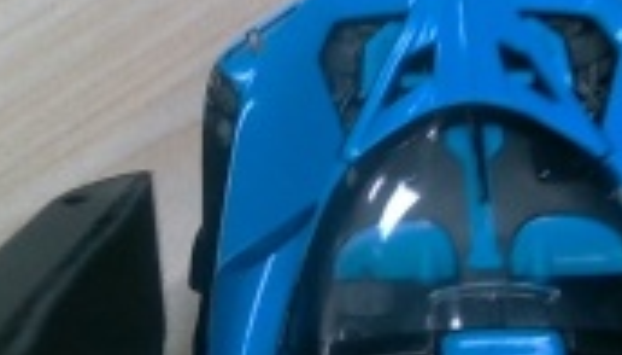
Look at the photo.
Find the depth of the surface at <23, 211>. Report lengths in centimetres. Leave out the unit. 12.4
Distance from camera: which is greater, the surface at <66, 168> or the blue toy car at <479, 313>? surface at <66, 168>
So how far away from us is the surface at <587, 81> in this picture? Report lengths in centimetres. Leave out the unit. 8.1
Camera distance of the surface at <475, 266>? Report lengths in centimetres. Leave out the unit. 7.5
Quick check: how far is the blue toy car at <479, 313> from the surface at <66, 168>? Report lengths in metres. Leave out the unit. 0.077
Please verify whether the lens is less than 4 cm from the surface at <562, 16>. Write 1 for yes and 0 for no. 0
